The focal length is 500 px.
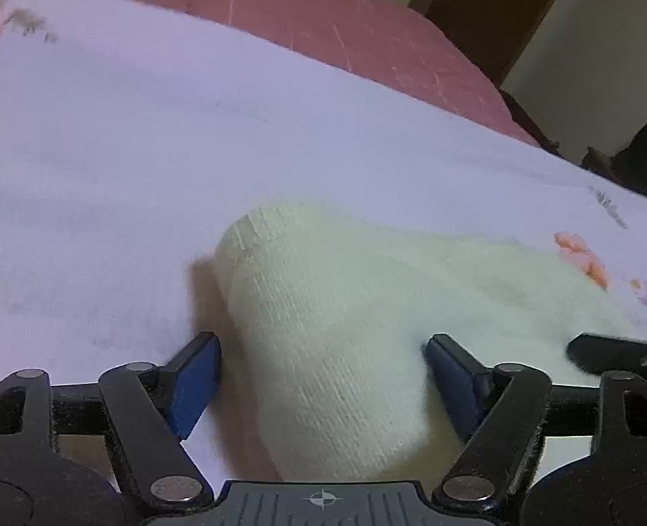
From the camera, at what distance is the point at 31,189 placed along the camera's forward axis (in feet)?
0.51

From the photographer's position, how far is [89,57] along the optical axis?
217 millimetres

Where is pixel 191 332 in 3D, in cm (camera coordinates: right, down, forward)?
(-4.0, 2.1, 14.9)

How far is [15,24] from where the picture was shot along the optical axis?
8.08 inches

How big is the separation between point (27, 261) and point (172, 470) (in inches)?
4.17

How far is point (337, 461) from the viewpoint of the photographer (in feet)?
0.36

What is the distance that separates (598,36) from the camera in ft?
8.81

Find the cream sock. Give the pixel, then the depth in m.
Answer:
(323, 338), 0.126 m

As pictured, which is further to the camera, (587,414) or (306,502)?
(587,414)

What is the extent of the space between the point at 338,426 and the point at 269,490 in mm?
48

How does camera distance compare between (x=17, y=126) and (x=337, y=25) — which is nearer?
(x=17, y=126)

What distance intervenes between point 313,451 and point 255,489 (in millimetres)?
48

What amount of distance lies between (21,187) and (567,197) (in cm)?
38.5

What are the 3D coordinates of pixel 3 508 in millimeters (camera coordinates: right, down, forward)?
(-46, 37, 55)

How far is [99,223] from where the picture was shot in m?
0.17

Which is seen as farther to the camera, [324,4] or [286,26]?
[324,4]

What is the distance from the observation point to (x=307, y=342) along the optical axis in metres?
0.13

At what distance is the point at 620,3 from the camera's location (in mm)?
2487
